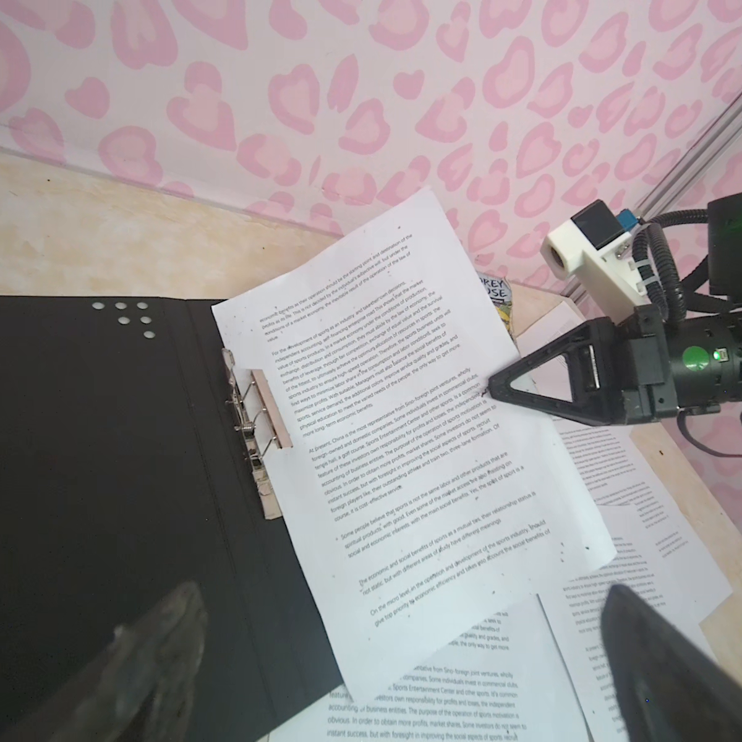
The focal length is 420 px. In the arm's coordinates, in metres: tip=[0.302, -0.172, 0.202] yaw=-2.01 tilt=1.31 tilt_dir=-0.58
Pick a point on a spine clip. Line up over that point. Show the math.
Spine clip: pixel (253, 424)
Spot straight below the gripper: (217, 739)
Error right in the picture ≈ -0.027 m (measured in the arm's xy plane; from this camera angle, the point appears right of the landing spot)
Error up in the picture ≈ 0.172 m
Picture right, in the arm's axes = (cos(yaw), sin(yaw)) = (cos(-2.01), sin(-2.01)) = (-0.425, -0.905)
Picture up, in the arm's axes = (-sin(yaw), cos(yaw)) = (0.905, -0.425)
Move = error right × picture right + error up × picture up = -0.027 × (-0.425, -0.905) + 0.172 × (0.905, -0.425) = (0.167, -0.049) m
Goal = tip + move = (0.302, -0.172) + (0.167, -0.049) = (0.469, -0.221) m
Length of the move = √(0.167² + (-0.049)²) = 0.174 m
Already lined up (within 0.02 m)? 0.174 ≥ 0.02, so no
